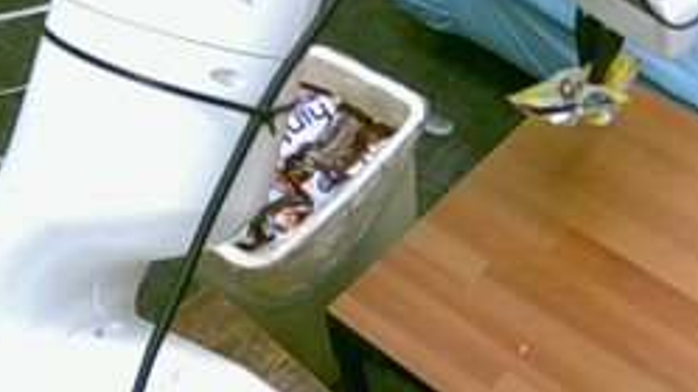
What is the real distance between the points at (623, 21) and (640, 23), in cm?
2.2
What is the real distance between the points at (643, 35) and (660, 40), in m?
0.022
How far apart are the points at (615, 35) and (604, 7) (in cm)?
3.4
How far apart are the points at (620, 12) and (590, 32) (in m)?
0.069
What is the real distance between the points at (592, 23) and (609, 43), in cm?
2.7
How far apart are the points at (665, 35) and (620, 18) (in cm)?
6.1
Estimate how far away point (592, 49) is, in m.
1.142
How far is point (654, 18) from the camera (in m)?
1.032
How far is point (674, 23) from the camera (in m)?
1.015
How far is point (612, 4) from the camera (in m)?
1.069
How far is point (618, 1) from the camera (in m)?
1.061
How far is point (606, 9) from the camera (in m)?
1.079
